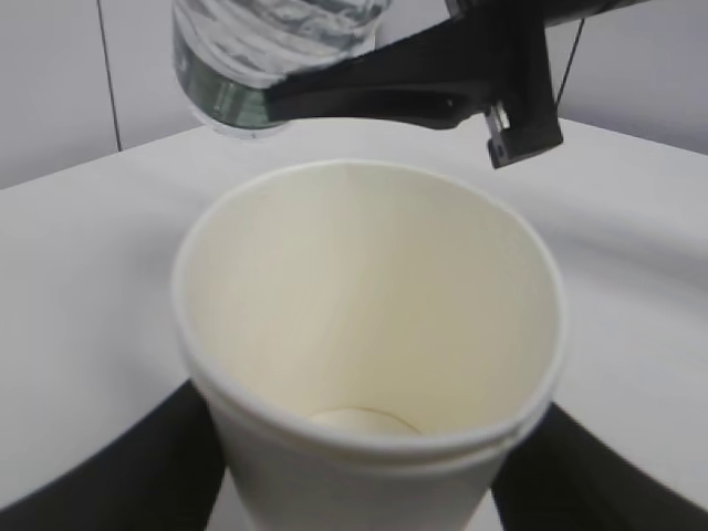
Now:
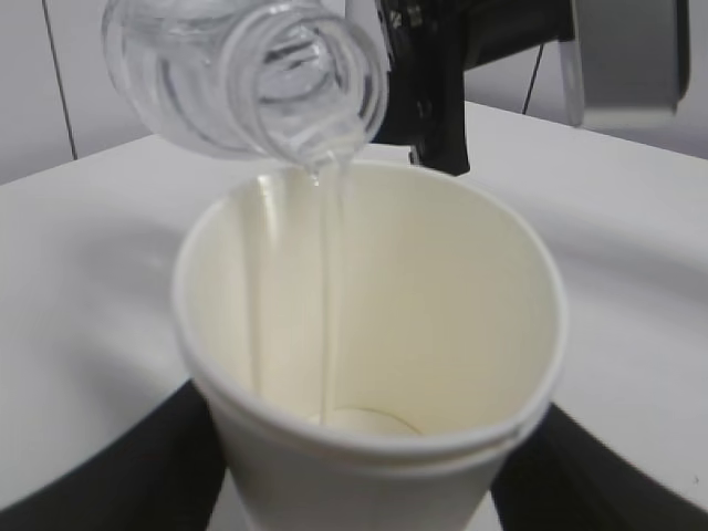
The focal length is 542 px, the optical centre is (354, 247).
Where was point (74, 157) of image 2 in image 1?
[119, 148]
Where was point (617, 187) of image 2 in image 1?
[649, 190]
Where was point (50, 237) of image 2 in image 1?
[101, 223]
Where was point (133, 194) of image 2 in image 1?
[177, 185]
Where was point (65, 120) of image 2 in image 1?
[112, 113]
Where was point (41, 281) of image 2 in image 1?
[96, 263]
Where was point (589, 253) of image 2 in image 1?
[621, 253]
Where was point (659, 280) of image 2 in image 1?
[692, 280]
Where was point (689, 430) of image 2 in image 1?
out of view
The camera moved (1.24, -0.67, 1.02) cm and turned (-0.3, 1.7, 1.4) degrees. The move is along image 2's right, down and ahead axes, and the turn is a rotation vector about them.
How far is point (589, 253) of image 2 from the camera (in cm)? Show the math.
In image 1: (621, 253)
Lens distortion: small
Corrected for the turn = (621, 253) rotated by (0.3, -1.7, -1.4) degrees = (601, 244)
Shift in x = 601 - 589 = 12 px
Pixels from centre = 601 - 354 = 247 px
Depth = (focal length * move right - pixels from centre * move ahead) / shift = (542 * 1.24 - 247 * 1.02) / 12 = (672.08 - 251.94) / 12 = 420.14 / 12 = 35.0 cm
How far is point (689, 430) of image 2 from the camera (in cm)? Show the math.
In image 1: out of view, so can't triangulate
Depth by eye ≈ 23.3 cm
